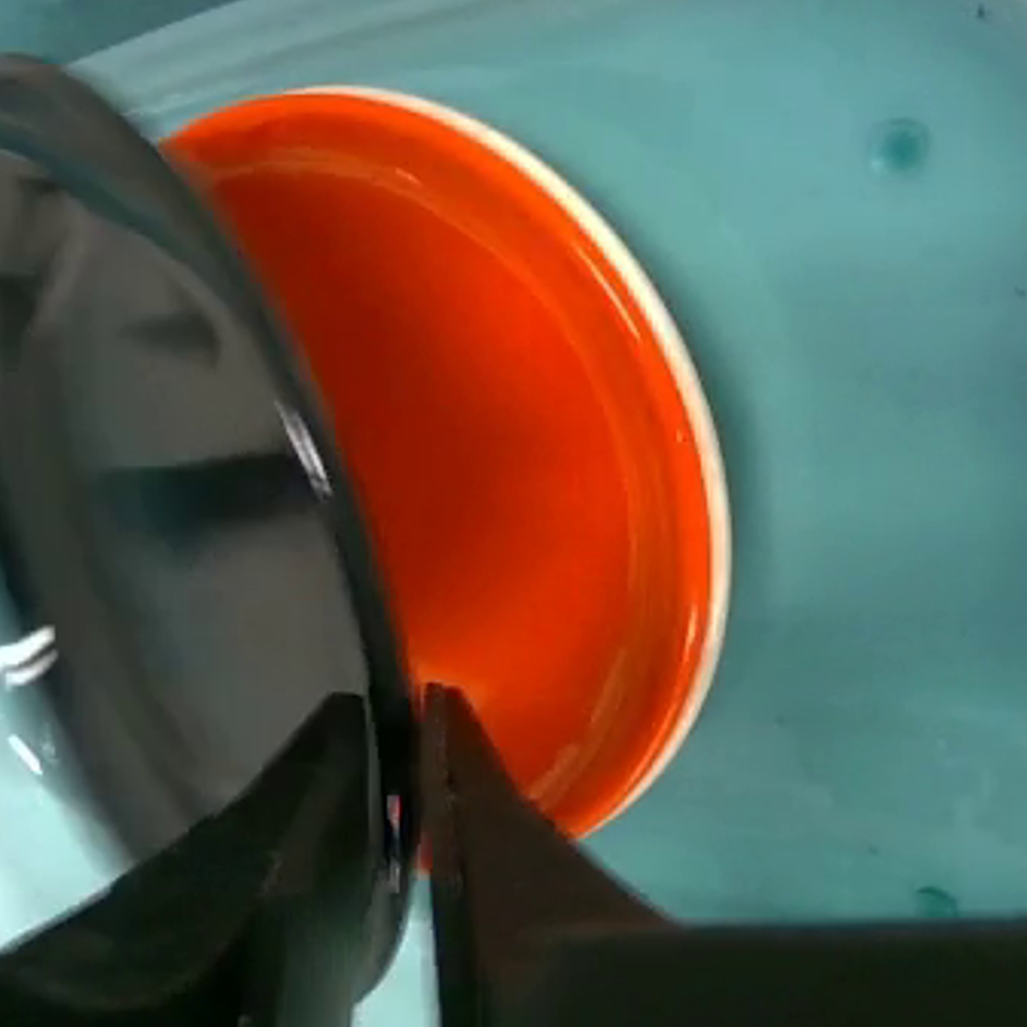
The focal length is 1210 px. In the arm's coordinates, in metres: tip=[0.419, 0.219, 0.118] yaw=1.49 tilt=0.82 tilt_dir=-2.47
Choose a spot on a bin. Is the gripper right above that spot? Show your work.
Bin: at (982, 431)
Going straight down, the gripper lands at: (637, 577)
Gap right in the picture ≈ 0.046 m
Gap up in the picture ≈ 0.026 m
Picture right, in the arm's axes = (cos(yaw), sin(yaw)) = (cos(1.49), sin(1.49)) = (0.081, 0.997)
Picture up, in the arm's axes = (-sin(yaw), cos(yaw)) = (-0.997, 0.081)
Move = gap right · picture right + gap up · picture up = 0.046 · (0.081, 0.997) + 0.026 · (-0.997, 0.081) = (-0.022, 0.048) m
Target = tip + move = (0.419, 0.219) + (-0.022, 0.048) = (0.397, 0.267) m
Length of the move = √((-0.022)² + 0.048²) = 0.053 m
Lined up (within 0.02 m)? 0.053 ≥ 0.02, so no
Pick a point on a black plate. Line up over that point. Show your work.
Black plate: at (144, 522)
Going straight down, the gripper lands at: (637, 577)
Gap right in the picture ≈ -0.066 m
Gap up in the picture ≈ 0.010 m
Picture right, in the arm's axes = (cos(yaw), sin(yaw)) = (cos(1.49), sin(1.49)) = (0.081, 0.997)
Picture up, in the arm's axes = (-sin(yaw), cos(yaw)) = (-0.997, 0.081)
Move = gap right · picture right + gap up · picture up = -0.066 · (0.081, 0.997) + 0.010 · (-0.997, 0.081) = (-0.015, -0.065) m
Target = tip + move = (0.419, 0.219) + (-0.015, -0.065) = (0.404, 0.154) m
Length of the move = √((-0.015)² + (-0.065)²) = 0.067 m
Lined up already (within 0.02 m)? 0.067 ≥ 0.02, so no
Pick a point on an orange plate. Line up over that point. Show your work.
Orange plate: at (525, 400)
Going straight down, the gripper lands at: (637, 577)
Gap right in the picture ≈ -0.021 m
Gap up in the picture ≈ 0.027 m
Picture right, in the arm's axes = (cos(yaw), sin(yaw)) = (cos(1.49), sin(1.49)) = (0.081, 0.997)
Picture up, in the arm's axes = (-sin(yaw), cos(yaw)) = (-0.997, 0.081)
Move = gap right · picture right + gap up · picture up = -0.021 · (0.081, 0.997) + 0.027 · (-0.997, 0.081) = (-0.029, -0.019) m
Target = tip + move = (0.419, 0.219) + (-0.029, -0.019) = (0.390, 0.200) m
Length of the move = √((-0.029)² + (-0.019)²) = 0.035 m
Lined up already (within 0.02 m)? 0.035 ≥ 0.02, so no
